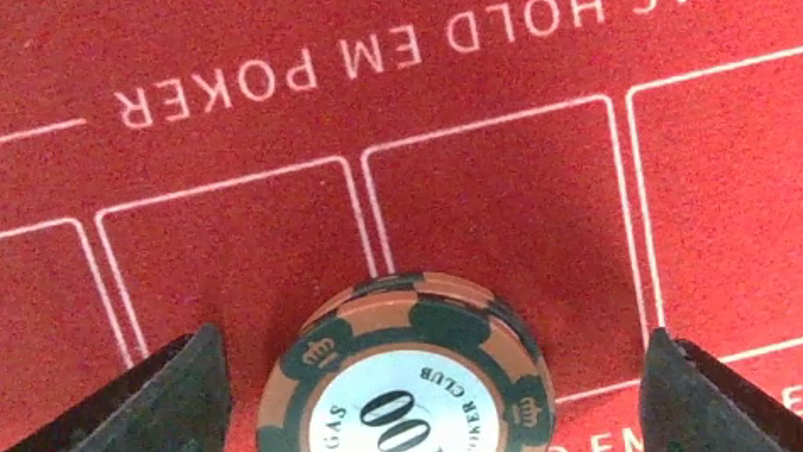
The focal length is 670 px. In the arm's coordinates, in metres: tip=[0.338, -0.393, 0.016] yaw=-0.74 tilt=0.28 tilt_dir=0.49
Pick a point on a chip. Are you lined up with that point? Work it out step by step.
Chip: pixel (407, 412)
Going straight down, the gripper lands at: (434, 371)
Offset right in the picture ≈ -0.004 m
Offset up in the picture ≈ -0.002 m
Picture right, in the arm's axes = (cos(yaw), sin(yaw)) = (cos(-0.74), sin(-0.74)) = (0.738, -0.674)
Picture up, in the arm's axes = (-sin(yaw), cos(yaw)) = (0.674, 0.738)
Move = offset right · picture right + offset up · picture up = -0.004 · (0.738, -0.674) + (-0.002) · (0.674, 0.738) = (-0.004, 0.001) m
Target = tip + move = (0.338, -0.393) + (-0.004, 0.001) = (0.334, -0.392) m
Length of the move = √((-0.004)² + 0.001²) = 0.004 m
Lined up (within 0.02 m)? 0.004 < 0.02, so yes
